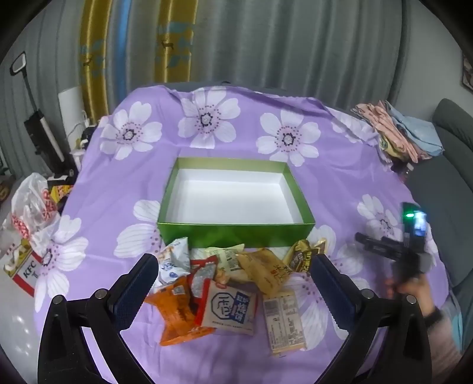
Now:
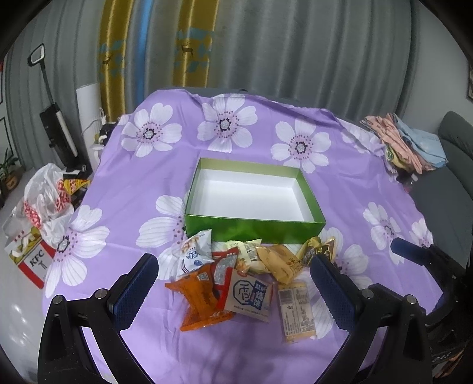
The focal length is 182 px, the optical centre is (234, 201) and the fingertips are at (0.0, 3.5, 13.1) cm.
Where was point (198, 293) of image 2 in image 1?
[173, 309]
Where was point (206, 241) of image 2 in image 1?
[182, 250]
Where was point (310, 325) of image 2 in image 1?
[299, 337]
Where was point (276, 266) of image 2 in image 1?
[259, 275]
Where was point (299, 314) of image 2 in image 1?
[286, 326]
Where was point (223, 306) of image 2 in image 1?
[200, 322]
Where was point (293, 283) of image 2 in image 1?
[279, 292]
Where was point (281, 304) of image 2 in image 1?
[266, 316]
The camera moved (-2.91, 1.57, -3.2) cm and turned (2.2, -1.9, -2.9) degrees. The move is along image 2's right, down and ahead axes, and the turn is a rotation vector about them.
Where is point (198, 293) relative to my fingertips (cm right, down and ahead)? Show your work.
In image 1: (173, 309)
Lens distortion: too large to triangulate
Estimated depth ≈ 22.1 cm
Right of the camera ≈ -4.9 cm
Down from the camera ≈ 12.4 cm
From the fingertips = (right, down, depth) - fingertips = (-4.9, 12.4, 22.1) - (0.0, 3.5, 13.1) = (-4.9, 8.9, 9.0) cm
Would the fingertips close on that exact spot? no
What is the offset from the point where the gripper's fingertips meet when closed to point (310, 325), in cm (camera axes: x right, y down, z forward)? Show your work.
In image 1: (299, 337)
Lens distortion: too large to triangulate
Estimated depth ≈ 21.9 cm
Right of the camera ≈ 11.9 cm
Down from the camera ≈ 19.4 cm
From the fingertips = (right, down, depth) - fingertips = (11.9, 19.4, 21.9) - (0.0, 3.5, 13.1) = (11.9, 15.9, 8.8) cm
Would the fingertips close on that exact spot? no
